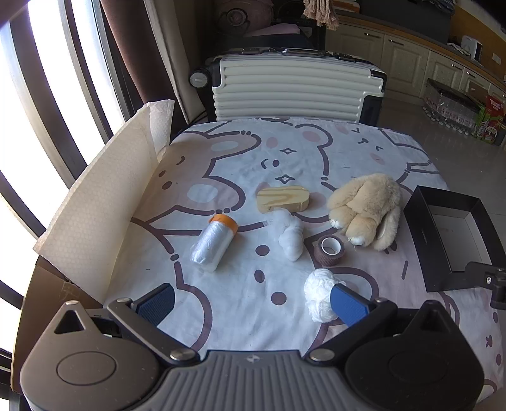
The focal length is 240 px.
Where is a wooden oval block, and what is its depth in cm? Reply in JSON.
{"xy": [292, 197], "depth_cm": 40.3}
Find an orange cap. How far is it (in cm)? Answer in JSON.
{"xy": [224, 218], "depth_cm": 36.4}
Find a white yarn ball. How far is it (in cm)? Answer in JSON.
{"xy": [320, 281], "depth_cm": 28.8}
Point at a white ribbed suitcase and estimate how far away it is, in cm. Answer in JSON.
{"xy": [253, 82], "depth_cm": 53.0}
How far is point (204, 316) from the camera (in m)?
0.312
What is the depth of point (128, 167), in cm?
40.3
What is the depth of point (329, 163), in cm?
49.1
